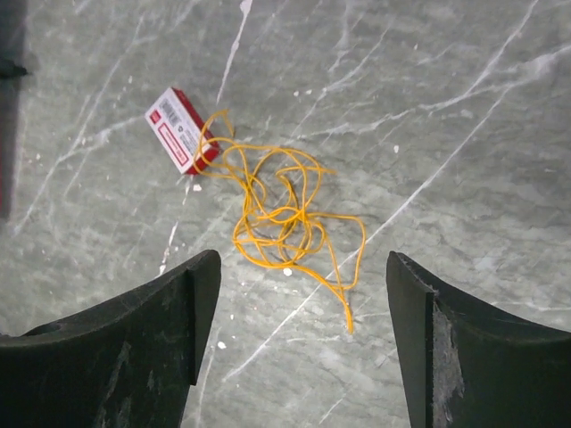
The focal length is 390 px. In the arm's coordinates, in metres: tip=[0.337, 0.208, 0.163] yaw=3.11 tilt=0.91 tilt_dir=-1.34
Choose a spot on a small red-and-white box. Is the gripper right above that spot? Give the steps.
Small red-and-white box: pixel (172, 118)
Where the gripper would land: (376, 236)
Error right in the image ≈ -0.173 m
Error up in the image ≈ 0.101 m
Image right, in the arm's axes = (cos(yaw), sin(yaw)) = (cos(3.11), sin(3.11)) = (-1.000, 0.032)
Image up, in the arm's axes = (-sin(yaw), cos(yaw)) = (-0.032, -1.000)
Move = error right · image right + error up · image up = -0.173 · (-1.000, 0.032) + 0.101 · (-0.032, -1.000) = (0.170, -0.107) m
Goal = tip + move = (0.337, 0.208) + (0.170, -0.107) = (0.507, 0.101) m
Length of the move = √(0.170² + (-0.107)²) = 0.201 m
Lined up (within 0.02 m)? 0.201 ≥ 0.02, so no
